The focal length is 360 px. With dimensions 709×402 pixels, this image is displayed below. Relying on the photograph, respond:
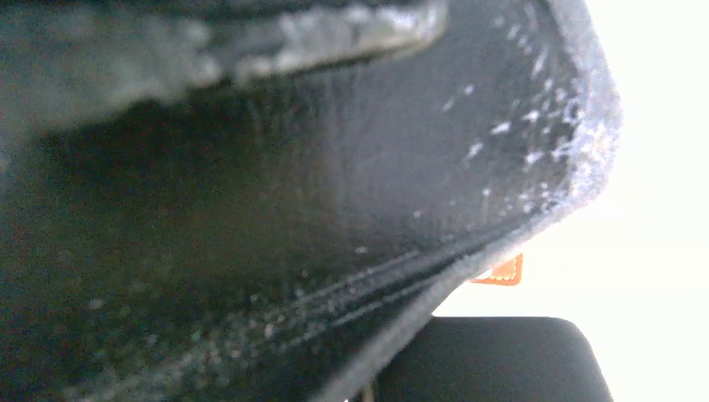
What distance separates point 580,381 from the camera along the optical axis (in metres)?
0.031

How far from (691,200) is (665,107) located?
0.127 ft

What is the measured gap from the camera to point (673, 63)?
13.9 centimetres

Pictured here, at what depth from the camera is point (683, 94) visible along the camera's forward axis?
13.9 cm

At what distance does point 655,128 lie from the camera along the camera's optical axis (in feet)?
0.468

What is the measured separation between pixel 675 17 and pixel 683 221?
79 millimetres

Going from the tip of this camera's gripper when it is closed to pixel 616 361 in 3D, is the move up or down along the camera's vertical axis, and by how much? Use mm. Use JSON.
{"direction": "down", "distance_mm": 50}

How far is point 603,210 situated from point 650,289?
39mm

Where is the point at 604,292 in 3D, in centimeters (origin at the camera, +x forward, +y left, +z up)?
(15.6, -10.9, -3.9)

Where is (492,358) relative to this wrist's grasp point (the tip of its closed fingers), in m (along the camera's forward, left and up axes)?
(-0.117, -0.016, 0.007)

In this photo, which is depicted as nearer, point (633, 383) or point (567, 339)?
point (567, 339)

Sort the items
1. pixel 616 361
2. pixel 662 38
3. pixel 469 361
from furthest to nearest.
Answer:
pixel 616 361
pixel 662 38
pixel 469 361

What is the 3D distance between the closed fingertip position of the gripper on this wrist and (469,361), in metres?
0.118

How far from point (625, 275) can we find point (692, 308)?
28 mm

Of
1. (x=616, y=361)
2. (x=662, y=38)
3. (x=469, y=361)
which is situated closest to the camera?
(x=469, y=361)

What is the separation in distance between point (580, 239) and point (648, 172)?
37mm

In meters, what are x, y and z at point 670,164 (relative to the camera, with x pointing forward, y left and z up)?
(0.143, -0.127, 0.016)

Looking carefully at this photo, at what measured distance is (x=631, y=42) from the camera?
0.141 meters

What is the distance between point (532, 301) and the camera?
0.164 metres

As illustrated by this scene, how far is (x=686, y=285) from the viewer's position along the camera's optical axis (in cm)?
14.8

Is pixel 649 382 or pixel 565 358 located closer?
pixel 565 358

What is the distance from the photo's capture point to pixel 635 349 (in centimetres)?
15.6

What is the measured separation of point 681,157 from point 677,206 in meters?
0.020

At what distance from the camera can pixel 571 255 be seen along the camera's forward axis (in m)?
0.157

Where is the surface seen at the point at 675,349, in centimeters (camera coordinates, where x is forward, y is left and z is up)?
(15.2, -13.7, -6.2)
